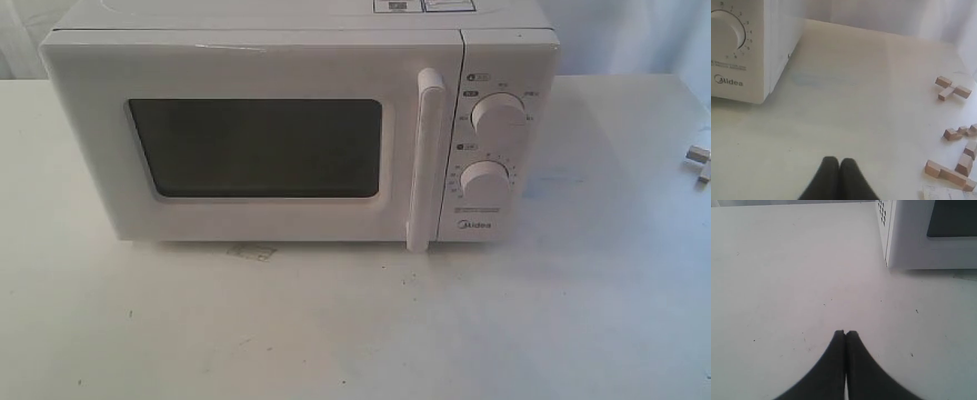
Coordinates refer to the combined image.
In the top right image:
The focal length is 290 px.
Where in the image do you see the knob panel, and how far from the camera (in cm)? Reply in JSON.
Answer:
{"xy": [724, 32], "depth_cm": 31.3}

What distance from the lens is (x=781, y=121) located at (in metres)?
0.39

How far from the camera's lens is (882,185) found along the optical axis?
31.7 cm

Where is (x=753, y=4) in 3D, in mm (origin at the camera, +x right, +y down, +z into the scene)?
(-95, -99, 303)

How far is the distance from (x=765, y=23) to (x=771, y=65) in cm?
7.3

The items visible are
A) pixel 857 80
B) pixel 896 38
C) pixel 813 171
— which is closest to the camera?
pixel 813 171

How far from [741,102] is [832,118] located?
0.13 meters

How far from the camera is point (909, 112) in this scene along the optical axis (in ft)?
1.44

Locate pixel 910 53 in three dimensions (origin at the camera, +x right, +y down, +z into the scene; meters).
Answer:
(0.144, -0.101, 0.628)

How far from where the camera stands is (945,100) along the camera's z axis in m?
0.47

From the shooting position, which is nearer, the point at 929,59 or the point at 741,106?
the point at 741,106

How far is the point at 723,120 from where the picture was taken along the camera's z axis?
1.231ft

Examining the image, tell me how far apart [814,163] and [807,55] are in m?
0.28

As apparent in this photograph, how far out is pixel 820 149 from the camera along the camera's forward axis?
0.35 metres

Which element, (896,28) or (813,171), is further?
(896,28)

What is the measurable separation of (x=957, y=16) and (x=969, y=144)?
44.1 centimetres

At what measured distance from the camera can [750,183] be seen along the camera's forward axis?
29.7cm

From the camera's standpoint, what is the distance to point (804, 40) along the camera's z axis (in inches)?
24.46
